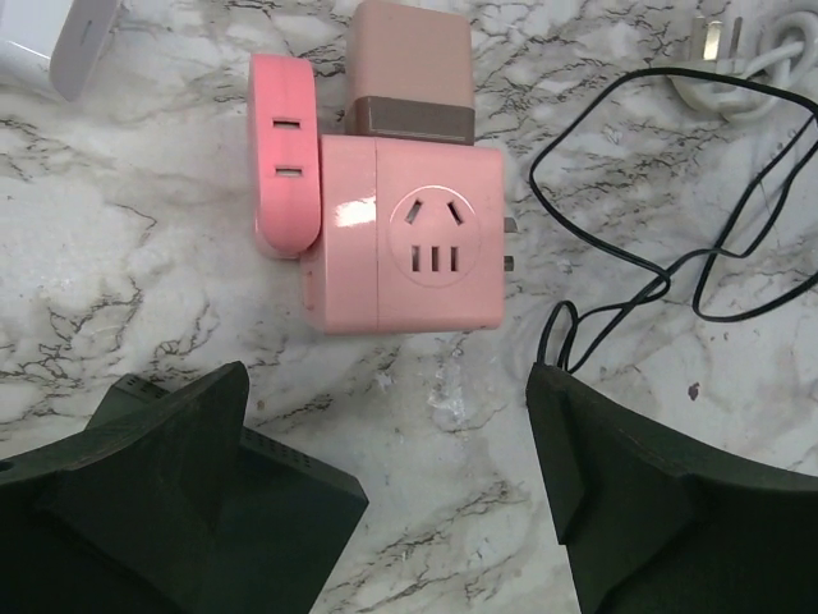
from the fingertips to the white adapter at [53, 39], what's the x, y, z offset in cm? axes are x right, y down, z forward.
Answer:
(-9.1, -9.3, -1.4)
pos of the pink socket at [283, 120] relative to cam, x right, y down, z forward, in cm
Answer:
(-3.5, -5.2, 13.5)
